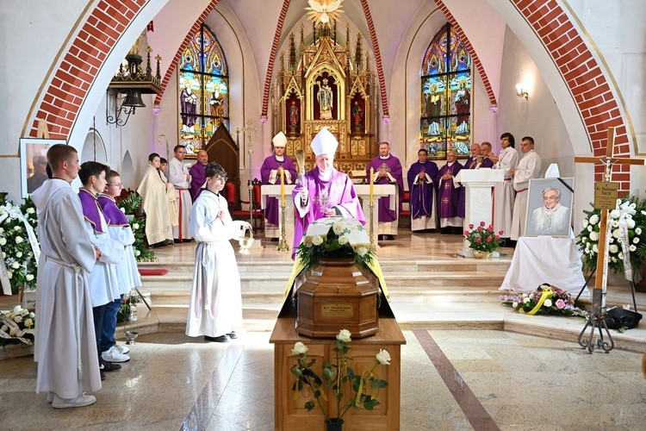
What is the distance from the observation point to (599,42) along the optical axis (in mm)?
7434

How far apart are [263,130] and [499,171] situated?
351 inches

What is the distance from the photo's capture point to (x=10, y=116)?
22.8ft

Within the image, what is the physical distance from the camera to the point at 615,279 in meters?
7.41

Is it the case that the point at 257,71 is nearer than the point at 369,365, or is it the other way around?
the point at 369,365

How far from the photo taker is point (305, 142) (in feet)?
53.4

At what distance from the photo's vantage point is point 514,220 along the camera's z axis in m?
9.81

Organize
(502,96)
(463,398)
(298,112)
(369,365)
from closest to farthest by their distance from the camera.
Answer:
(369,365)
(463,398)
(502,96)
(298,112)

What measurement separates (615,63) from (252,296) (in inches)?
208

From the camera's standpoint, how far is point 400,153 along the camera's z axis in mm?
16484

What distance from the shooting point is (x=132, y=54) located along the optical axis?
1005 centimetres

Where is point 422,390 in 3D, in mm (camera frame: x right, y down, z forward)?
(751, 1323, 4562)

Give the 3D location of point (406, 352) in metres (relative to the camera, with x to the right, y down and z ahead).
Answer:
(0.77, 1.27, 5.61)

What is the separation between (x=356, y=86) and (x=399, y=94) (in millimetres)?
1198

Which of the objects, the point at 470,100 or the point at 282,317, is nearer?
the point at 282,317

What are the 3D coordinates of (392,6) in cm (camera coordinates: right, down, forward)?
(181, -547, 1582)

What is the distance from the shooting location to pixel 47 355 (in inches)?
159

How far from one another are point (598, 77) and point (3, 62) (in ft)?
23.3

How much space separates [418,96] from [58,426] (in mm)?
14018

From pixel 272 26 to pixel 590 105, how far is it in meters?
10.3

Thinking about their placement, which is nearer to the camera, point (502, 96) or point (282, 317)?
point (282, 317)

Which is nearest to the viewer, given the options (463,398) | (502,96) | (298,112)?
(463,398)

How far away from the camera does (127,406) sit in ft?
13.9
